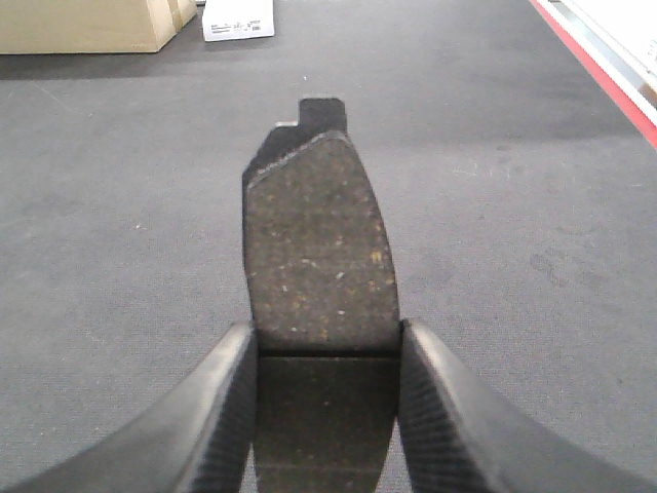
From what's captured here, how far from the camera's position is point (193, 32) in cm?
104.3

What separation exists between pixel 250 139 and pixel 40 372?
1.281ft

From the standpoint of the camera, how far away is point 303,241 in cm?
11.7

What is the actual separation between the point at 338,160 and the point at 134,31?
0.965m

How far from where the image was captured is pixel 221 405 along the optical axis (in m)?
0.086

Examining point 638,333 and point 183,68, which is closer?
point 638,333

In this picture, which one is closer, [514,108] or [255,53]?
[514,108]

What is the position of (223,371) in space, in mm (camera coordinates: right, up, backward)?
(-20, -27, -98)

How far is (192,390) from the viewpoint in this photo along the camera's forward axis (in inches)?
3.55

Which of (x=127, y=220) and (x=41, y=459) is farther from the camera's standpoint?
(x=127, y=220)

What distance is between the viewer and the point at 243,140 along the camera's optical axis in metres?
0.687

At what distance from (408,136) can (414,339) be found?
1.934 ft

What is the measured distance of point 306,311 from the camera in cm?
12.0

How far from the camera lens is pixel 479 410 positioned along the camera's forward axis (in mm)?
82

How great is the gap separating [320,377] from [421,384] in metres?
0.031

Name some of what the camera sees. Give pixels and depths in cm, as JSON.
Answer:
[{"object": "conveyor", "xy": [513, 205], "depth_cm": 54.2}]

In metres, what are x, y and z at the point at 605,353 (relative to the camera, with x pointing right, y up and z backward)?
(0.211, -0.093, -0.392)

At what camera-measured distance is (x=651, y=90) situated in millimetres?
682
